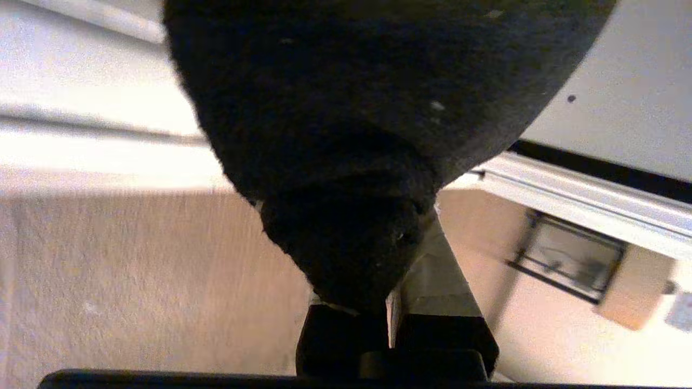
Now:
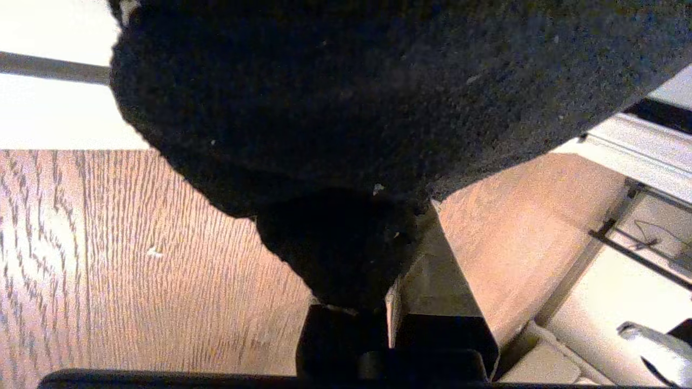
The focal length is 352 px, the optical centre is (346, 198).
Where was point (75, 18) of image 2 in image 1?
[49, 80]
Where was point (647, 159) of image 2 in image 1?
[528, 188]
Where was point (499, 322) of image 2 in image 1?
hidden
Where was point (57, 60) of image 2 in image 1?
[28, 114]
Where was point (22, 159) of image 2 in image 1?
out of view
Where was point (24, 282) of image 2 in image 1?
out of view
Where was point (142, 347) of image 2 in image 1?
out of view
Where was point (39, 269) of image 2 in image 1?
out of view
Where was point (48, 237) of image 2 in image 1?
out of view
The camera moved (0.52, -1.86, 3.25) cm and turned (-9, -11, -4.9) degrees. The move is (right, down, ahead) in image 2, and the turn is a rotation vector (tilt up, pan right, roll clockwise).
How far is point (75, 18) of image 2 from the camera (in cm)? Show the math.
Match in image 1: (49, 80)
Lens distortion: small
Without the rotation = (49, 80) rotated by (9, 11, 4.9) degrees = (147, 13)
Disparity in x = 147 - 75 = 72 px
Pixels from centre = 147 - 346 = -199 px
Depth = (focal length × move right - pixels from centre × move ahead) / disparity = (352 × 0.52 - (-199) × 3.25) / 72 = (183.04 - (-646.75)) / 72 = 829.79 / 72 = 11.5 cm
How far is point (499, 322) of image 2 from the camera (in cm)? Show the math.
Match in image 1: hidden, so can't triangulate
Estimated depth ≈ 141.6 cm
